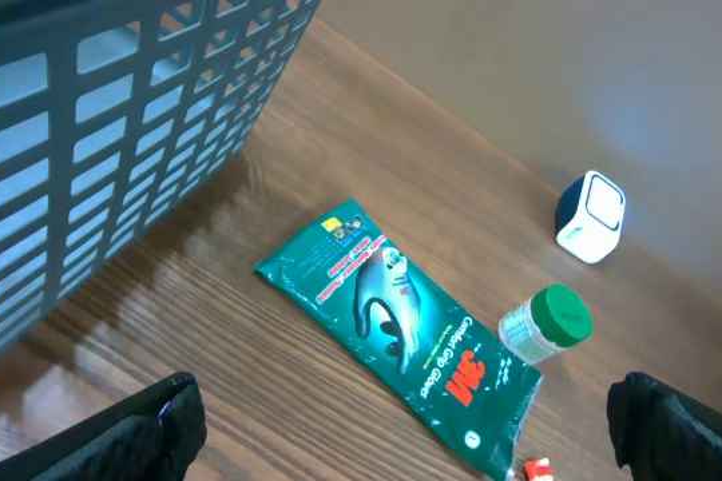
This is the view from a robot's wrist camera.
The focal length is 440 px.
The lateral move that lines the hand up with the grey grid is 19 centimetres left.
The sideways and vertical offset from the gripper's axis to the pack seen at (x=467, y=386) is 5 centimetres right and 24 centimetres down.
